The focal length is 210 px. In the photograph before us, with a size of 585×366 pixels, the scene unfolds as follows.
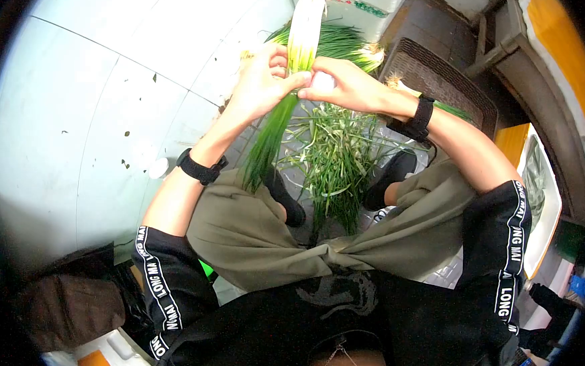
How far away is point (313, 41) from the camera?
0.799 feet

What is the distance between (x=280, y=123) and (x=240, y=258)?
257 millimetres

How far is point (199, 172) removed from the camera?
25.6cm

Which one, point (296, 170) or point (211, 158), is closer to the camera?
point (211, 158)

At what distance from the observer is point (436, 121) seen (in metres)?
0.205

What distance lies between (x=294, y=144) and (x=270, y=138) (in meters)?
0.451

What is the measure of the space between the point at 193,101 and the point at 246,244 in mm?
529

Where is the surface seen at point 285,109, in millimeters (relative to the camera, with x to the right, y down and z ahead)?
(-11, -118, 317)

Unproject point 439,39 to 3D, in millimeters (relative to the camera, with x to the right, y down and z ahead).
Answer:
(733, -709, 629)

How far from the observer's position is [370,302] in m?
0.318

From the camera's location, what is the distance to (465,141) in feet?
0.608

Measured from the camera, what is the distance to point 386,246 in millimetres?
359

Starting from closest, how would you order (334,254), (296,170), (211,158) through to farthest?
(211,158) < (334,254) < (296,170)

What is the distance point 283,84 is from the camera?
253 mm

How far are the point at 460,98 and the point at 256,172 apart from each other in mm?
968

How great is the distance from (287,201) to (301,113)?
35.5cm

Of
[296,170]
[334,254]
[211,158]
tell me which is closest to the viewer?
[211,158]

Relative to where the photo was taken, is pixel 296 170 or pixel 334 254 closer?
pixel 334 254

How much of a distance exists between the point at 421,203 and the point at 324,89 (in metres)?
0.248

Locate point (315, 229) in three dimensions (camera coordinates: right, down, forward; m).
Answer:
(0.092, 0.183, 0.793)

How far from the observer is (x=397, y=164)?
0.735 meters

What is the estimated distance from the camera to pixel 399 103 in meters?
0.231
